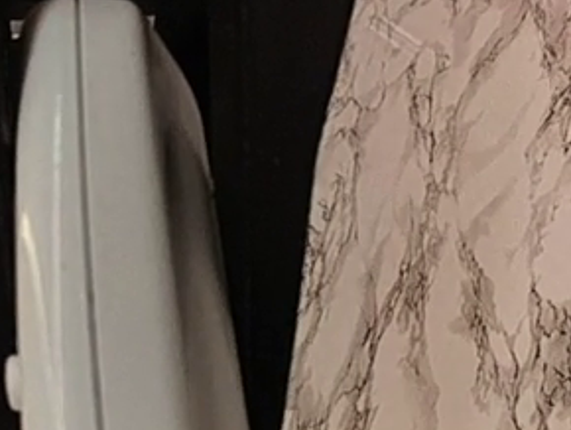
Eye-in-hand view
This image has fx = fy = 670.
<question>camera to the spot at column 396, row 8 longer than camera to the spot at column 227, row 326? Yes or no?</question>
<answer>yes</answer>
<question>camera to the spot at column 264, row 172 longer than camera to the spot at column 550, row 363? Yes or no?</question>
<answer>no</answer>
<question>camera to the spot at column 432, row 115 longer than camera to the spot at column 168, row 156? Yes or no?</question>
<answer>yes</answer>
<question>What distance separates the spot at column 432, row 115 from the spot at column 168, row 156 (cm)? Reply in plain English.</question>
<answer>The distance from the spot at column 432, row 115 to the spot at column 168, row 156 is 50 cm.</answer>
<question>Between the spot at column 396, row 8 and the spot at column 280, row 188, how far is it (cm)? Reply in plain English.</question>
<answer>The vector from the spot at column 280, row 188 to the spot at column 396, row 8 has a length of 64 cm.</answer>
<question>How much is the distance from the spot at column 264, row 172 to the spot at column 550, row 363 (cm)? Reply in plain English.</question>
<answer>The spot at column 550, row 363 lies at a distance from the spot at column 264, row 172 of about 33 cm.</answer>
<question>Could you estimate how far the spot at column 280, row 188 is from the camera (cm)? Reply in plain English.</question>
<answer>The spot at column 280, row 188 appears at a camera distance of 7 cm.</answer>
